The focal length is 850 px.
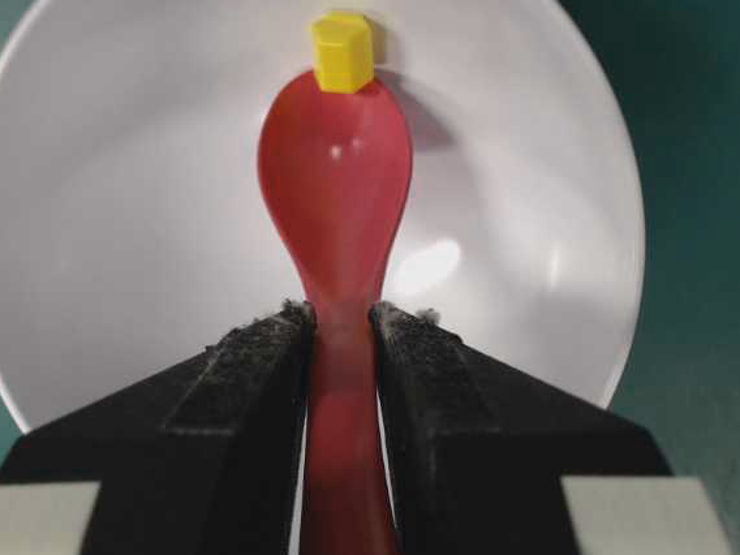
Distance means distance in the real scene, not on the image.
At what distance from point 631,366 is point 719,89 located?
0.078 metres

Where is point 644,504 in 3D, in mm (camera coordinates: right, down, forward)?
(24, 20, 74)

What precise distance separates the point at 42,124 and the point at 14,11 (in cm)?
8.1

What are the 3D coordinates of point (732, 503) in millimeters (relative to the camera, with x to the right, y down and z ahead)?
(102, 64, 238)

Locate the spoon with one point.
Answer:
[335,164]

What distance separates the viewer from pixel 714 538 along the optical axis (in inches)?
2.80

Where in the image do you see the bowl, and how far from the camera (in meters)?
(103, 203), 0.222 meters

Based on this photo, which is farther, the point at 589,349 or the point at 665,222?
the point at 665,222

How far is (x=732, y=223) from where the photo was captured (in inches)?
9.03

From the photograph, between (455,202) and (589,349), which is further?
(455,202)

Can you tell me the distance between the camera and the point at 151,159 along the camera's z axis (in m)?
0.227

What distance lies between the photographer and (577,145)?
7.27 inches

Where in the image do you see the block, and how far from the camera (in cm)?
(340, 50), 18.8 cm

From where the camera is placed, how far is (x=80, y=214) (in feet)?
0.714

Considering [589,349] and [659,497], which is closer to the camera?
[659,497]

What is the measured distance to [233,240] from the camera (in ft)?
0.780

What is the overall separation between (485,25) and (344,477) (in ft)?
0.341

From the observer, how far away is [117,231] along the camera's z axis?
0.742 feet

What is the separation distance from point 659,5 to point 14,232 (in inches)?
6.94

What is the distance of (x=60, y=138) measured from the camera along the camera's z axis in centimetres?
20.7
